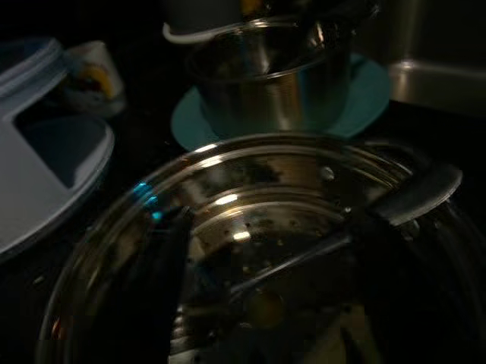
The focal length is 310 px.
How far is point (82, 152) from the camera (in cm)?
32.6
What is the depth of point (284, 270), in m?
0.166
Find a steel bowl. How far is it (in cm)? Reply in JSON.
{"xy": [247, 100], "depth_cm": 25.5}
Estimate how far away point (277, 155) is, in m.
0.203
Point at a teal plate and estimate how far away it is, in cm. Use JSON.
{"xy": [368, 96], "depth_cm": 28.1}
